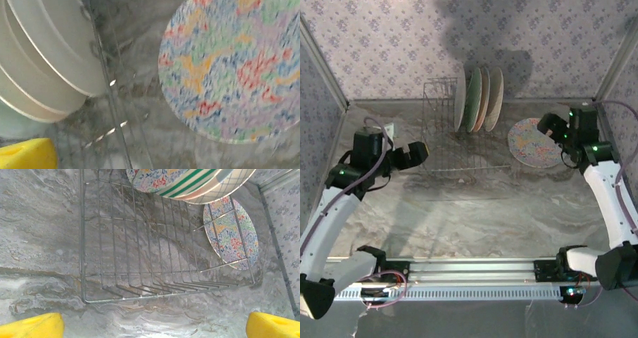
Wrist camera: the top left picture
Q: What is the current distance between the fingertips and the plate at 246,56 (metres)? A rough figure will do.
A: Something like 0.29 m.
